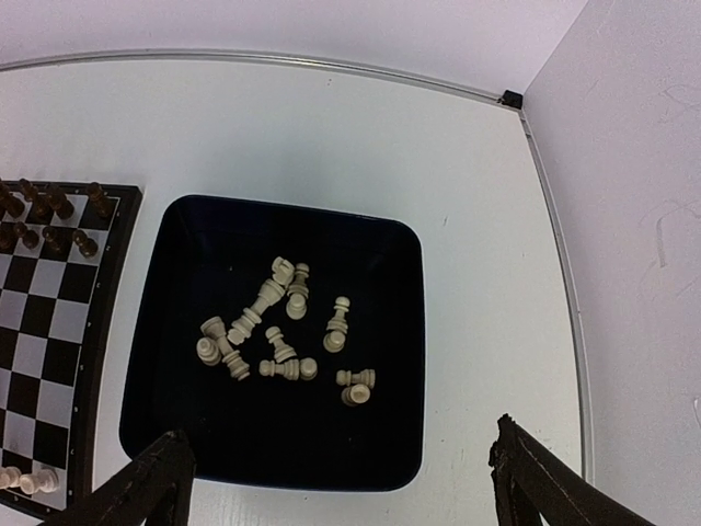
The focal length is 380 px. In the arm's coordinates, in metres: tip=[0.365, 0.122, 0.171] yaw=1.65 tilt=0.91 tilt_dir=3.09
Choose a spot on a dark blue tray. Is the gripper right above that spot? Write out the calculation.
Dark blue tray: pixel (261, 432)
Spot straight below the gripper: (300, 437)
Offset right in the image ≈ -0.028 m
Offset up in the image ≈ 0.003 m
Image right, in the arm's axes = (cos(yaw), sin(yaw)) = (cos(1.65), sin(1.65)) = (-0.079, 0.997)
Image up, in the arm's axes = (-sin(yaw), cos(yaw)) = (-0.997, -0.079)
Move = offset right * image right + offset up * image up = -0.028 * (-0.079, 0.997) + 0.003 * (-0.997, -0.079) = (-0.001, -0.028) m
Goal = tip + move = (0.365, 0.122) + (-0.001, -0.028) = (0.364, 0.094) m
Distance to move = sqrt((-0.001)^2 + (-0.028)^2) = 0.028 m
Lined up (within 0.02 m)? 0.028 >= 0.02, so no
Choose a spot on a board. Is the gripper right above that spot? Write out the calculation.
Board: pixel (57, 296)
Spot straight below the gripper: (300, 437)
Offset right in the image ≈ -0.200 m
Offset up in the image ≈ 0.088 m
Image right, in the arm's axes = (cos(yaw), sin(yaw)) = (cos(1.65), sin(1.65)) = (-0.079, 0.997)
Image up, in the arm's axes = (-sin(yaw), cos(yaw)) = (-0.997, -0.079)
Move = offset right * image right + offset up * image up = -0.200 * (-0.079, 0.997) + 0.088 * (-0.997, -0.079) = (-0.072, -0.206) m
Goal = tip + move = (0.365, 0.122) + (-0.072, -0.206) = (0.293, -0.084) m
Distance to move = sqrt((-0.072)^2 + (-0.206)^2) = 0.218 m
Lined up (within 0.02 m)? 0.218 >= 0.02, so no
